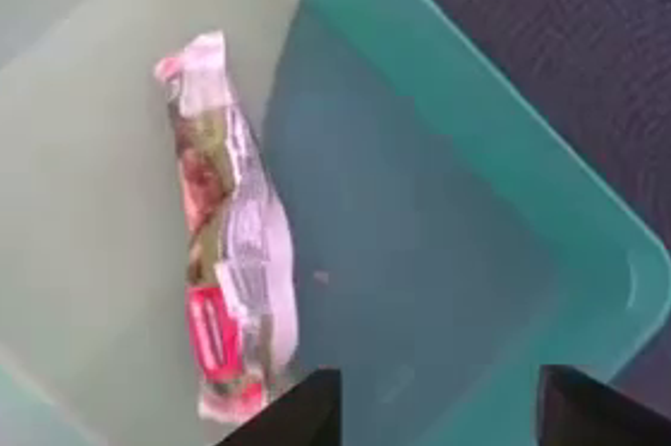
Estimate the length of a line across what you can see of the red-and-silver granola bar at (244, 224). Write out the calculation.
Physical size ≈ 3.4 cm
Opposite edges: (187, 232), (285, 219)
Size in pixels = √((285 - 187)² + (232 - 219)²) = 99 px
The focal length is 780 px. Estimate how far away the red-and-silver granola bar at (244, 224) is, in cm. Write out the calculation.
Distance from the camera = focal length × physical size / size in pixels = 780 × 3.4 / 99 = 26.8 cm
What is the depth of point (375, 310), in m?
0.296
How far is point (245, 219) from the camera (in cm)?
26.3
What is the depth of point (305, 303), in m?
0.291
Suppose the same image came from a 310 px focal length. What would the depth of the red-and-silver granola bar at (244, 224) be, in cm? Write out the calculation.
Distance from the camera = focal length × physical size / size in pixels = 310 × 3.4 / 99 = 10.6 cm
